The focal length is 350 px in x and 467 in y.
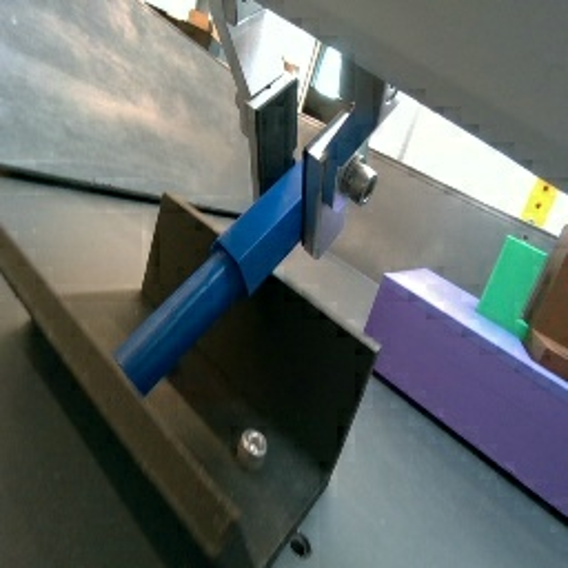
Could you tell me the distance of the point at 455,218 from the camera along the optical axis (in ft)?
1.628

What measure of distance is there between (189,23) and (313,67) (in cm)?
103.2

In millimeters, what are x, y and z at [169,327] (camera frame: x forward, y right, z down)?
(118, -37, 11)

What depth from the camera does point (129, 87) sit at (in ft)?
1.184

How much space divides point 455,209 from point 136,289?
465 millimetres

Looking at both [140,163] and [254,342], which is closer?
[254,342]

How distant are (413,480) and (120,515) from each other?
13.4 centimetres

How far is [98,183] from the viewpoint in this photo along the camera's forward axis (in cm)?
30.0

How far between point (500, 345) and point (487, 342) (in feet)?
0.037

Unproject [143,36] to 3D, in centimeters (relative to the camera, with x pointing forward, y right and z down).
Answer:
(40.2, -15.8, -21.7)

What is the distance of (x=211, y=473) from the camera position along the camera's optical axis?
10.9 centimetres

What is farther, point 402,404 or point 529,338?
point 529,338

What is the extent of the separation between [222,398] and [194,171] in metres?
0.314

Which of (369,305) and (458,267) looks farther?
(458,267)

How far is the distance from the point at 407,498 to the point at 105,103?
348 mm

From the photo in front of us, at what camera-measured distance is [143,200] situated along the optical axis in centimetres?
34.7

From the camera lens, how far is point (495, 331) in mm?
255

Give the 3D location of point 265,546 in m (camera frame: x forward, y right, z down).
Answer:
(0.097, -0.004, 0.056)

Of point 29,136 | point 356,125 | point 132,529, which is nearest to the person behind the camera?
point 132,529

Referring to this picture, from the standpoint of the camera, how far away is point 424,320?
0.229m

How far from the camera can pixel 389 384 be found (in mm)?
247

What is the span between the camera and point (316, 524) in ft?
0.396

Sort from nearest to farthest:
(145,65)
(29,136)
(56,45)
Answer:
(29,136)
(56,45)
(145,65)
